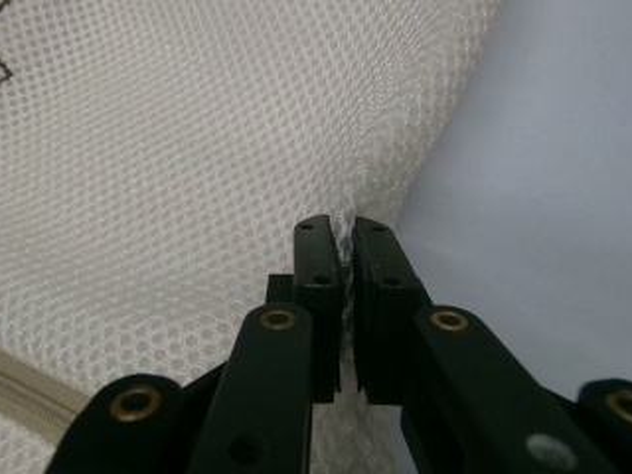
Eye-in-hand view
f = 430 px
What's the z-distance of pixel (553, 149) from the camera?

Approx. 13.5 centimetres.

Compute the depth of pixel (313, 34) in camera coordinates.

Approx. 15.1 centimetres.

What is the distance between the camera and pixel (530, 437)?

Approx. 4.8 centimetres.

What's the distance to pixel (293, 198) from the camera position?

Approx. 12.6 centimetres.

Tell me the distance from the camera to pixel (113, 216).

Approx. 14.0 centimetres.

Looking at this photo, what's the depth of pixel (421, 99)?

Approx. 11.1 centimetres.

I want to know how far pixel (459, 141) is from the camera.

Approx. 13.8 centimetres.

